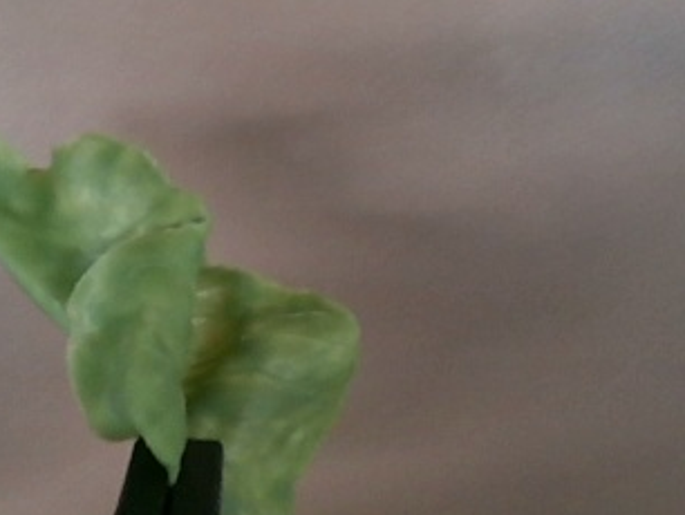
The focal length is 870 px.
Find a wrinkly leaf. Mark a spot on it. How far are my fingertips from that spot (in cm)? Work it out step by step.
Where the fingertips would meet: pixel (176, 514), depth ≈ 16.4 cm
Wrinkly leaf: pixel (157, 298), depth ≈ 14.9 cm
Forward = object depth - fingertip depth = 14.9 - 16.4 = -1.5 cm
Right of the fingertips ≈ -0.2 cm
Down from the fingertips ≈ -4.3 cm
Total distance = sqrt(forward^2 + right^2 + down^2) = sqrt((-1.5)^2 + (-0.2)^2 + (-4.3)^2) = 4.6 cm
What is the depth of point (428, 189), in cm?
32.7
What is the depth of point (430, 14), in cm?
32.3
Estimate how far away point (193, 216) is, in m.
0.159
